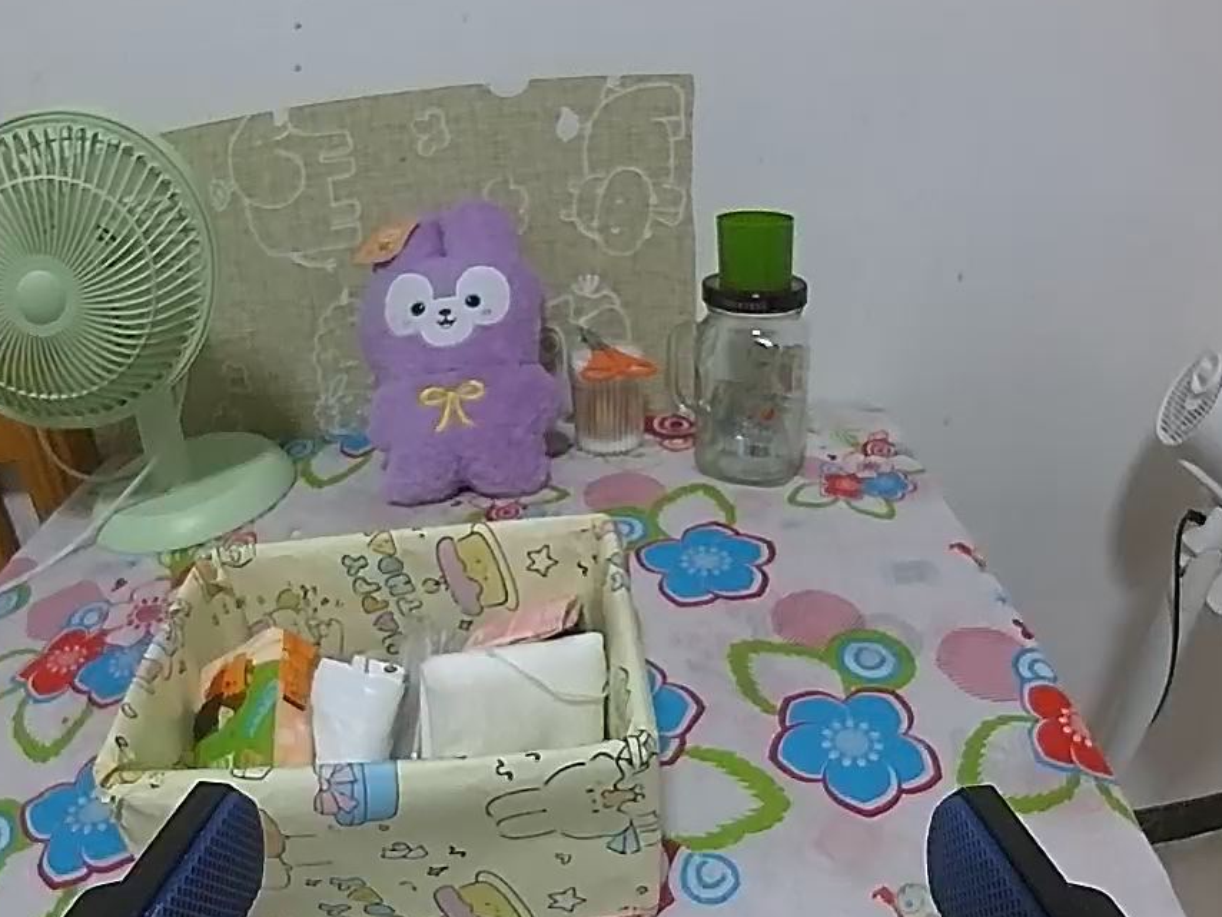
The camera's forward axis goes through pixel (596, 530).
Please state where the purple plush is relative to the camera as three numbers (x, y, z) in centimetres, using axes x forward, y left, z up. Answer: 59.3, 8.5, 10.2
